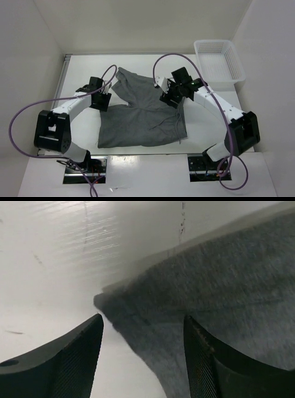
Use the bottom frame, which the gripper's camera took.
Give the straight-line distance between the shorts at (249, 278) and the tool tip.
It's 7.0 cm.

